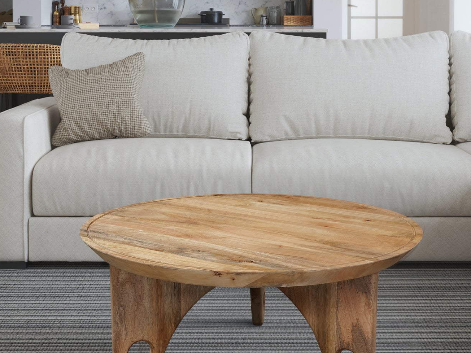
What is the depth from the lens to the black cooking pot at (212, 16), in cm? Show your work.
Edge pixels: (199, 15), (223, 15)
Real span across the line of sight ~ 20.8 cm
Span in the image = 223 - 199 = 24 px
Focal length ~ 750 px
Depth = focal length * real span / span in the image = 750 * 20.8 / 24 = 650.0 cm
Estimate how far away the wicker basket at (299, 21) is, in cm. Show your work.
Edge pixels: (283, 20), (312, 20)
Real span across the line of sight ~ 26.6 cm
Span in the image = 312 - 283 = 29 px
Depth = focal length * real span / span in the image = 750 * 26.6 / 29 = 687.9 cm
